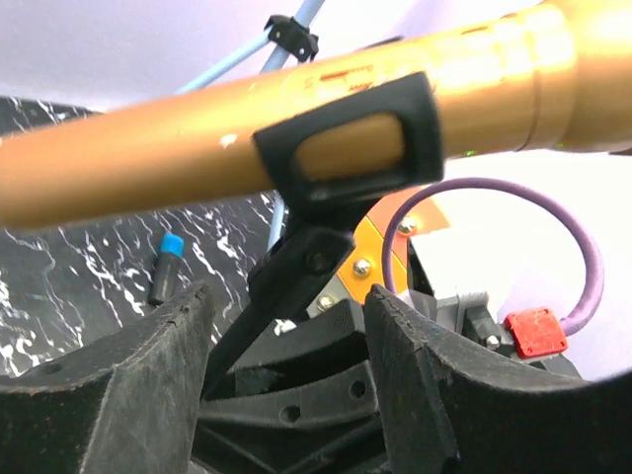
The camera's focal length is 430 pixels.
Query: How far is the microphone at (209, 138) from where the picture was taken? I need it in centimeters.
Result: 11.1 centimeters
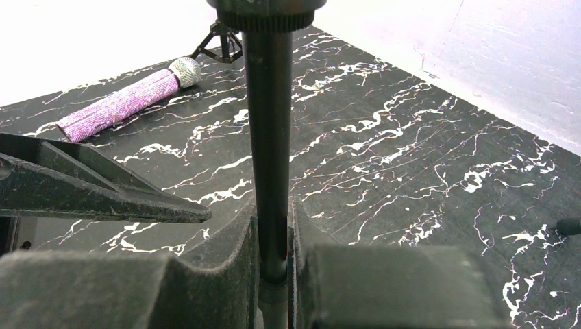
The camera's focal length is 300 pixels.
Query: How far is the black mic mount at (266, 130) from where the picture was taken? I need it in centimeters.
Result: 8.1 centimeters
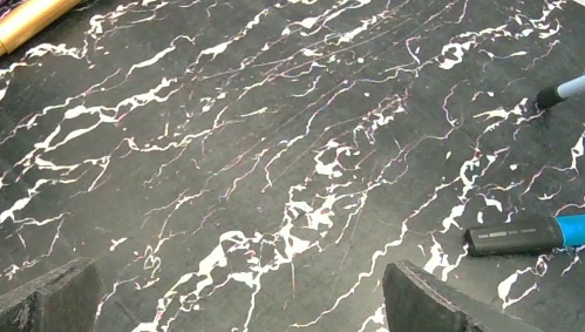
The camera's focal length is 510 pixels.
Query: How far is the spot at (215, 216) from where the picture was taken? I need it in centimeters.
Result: 43.9 centimeters
